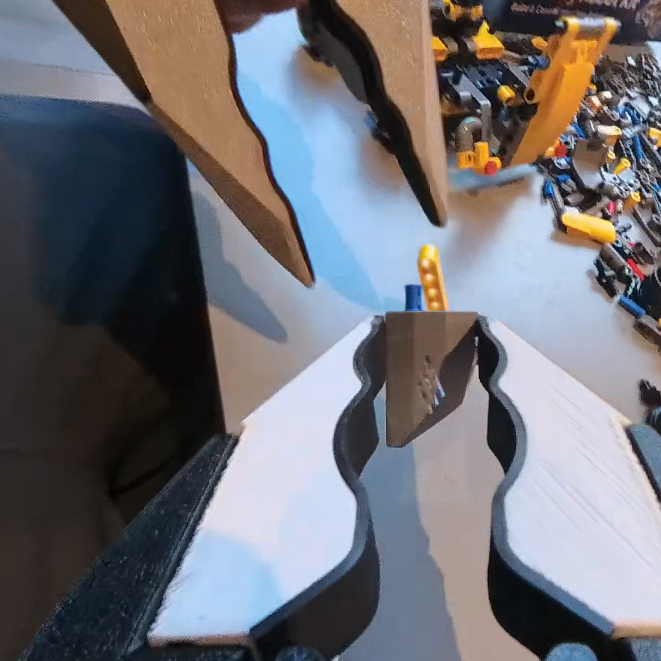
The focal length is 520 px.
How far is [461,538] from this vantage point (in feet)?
0.593

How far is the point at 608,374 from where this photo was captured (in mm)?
240

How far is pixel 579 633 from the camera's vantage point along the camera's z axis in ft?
0.186

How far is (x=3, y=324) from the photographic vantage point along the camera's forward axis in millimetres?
292

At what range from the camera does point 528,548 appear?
0.066 m

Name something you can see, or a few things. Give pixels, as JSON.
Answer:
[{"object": "yellow beam", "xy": [432, 285]}, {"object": "yellow part-built model", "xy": [522, 93]}]

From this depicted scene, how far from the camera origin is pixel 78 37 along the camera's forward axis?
55.87 inches

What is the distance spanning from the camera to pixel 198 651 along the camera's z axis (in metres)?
0.062

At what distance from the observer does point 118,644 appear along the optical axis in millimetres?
64
